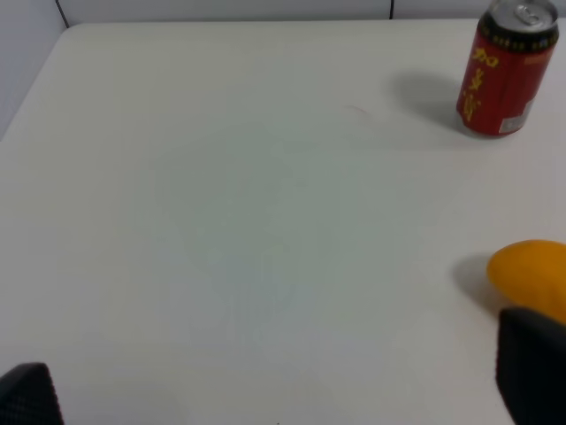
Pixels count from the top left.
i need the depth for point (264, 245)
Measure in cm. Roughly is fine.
Roughly 44 centimeters.

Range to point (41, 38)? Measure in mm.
Roughly 609 millimeters.

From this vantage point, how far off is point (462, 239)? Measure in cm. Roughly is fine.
Roughly 44 centimeters.

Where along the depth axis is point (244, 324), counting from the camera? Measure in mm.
Roughly 390 millimeters.

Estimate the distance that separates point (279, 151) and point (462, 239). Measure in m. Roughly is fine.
Roughly 0.18 meters.

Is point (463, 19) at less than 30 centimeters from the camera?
No.

